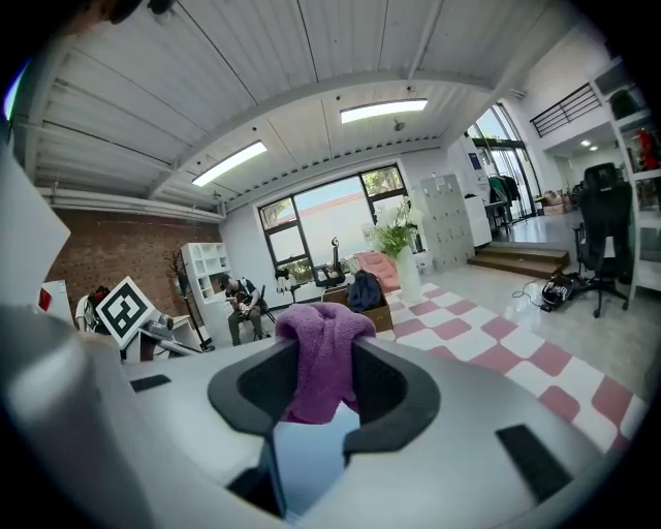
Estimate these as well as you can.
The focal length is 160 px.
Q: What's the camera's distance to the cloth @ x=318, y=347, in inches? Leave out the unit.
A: 3.3
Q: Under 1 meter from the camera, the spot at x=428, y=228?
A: No
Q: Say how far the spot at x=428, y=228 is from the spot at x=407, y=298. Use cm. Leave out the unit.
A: 290.3
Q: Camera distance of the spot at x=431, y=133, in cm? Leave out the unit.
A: 250.9
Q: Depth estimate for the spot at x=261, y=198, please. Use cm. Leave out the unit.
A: 334.2
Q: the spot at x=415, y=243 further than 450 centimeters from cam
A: No
